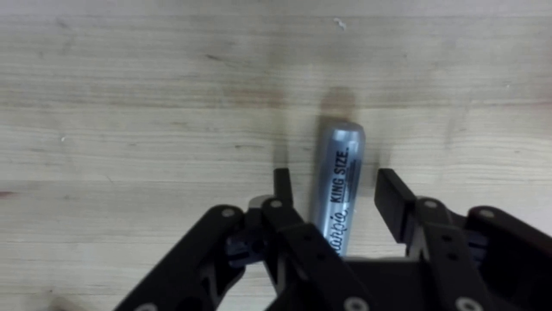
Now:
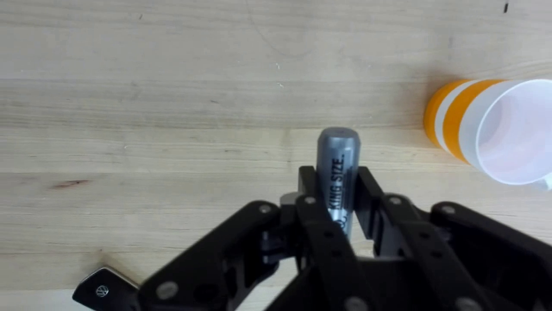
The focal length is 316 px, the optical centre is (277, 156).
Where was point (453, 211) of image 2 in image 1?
on the gripper
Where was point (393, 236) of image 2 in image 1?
on the gripper
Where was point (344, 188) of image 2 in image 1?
moved
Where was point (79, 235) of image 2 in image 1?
[14, 271]
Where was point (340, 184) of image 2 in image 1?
moved
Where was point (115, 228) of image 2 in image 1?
[67, 262]
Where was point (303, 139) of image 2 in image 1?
[378, 128]
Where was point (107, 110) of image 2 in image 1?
[21, 74]
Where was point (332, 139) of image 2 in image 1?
moved
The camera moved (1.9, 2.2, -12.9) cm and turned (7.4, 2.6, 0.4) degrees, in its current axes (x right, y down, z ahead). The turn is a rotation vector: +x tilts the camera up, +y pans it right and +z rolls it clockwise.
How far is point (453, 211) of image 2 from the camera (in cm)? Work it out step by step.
In image 1: it moves with the camera, so can't triangulate
Depth: about 11.9 cm
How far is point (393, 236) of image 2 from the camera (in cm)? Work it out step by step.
In image 1: it moves with the camera, so can't triangulate
Depth: about 11.1 cm
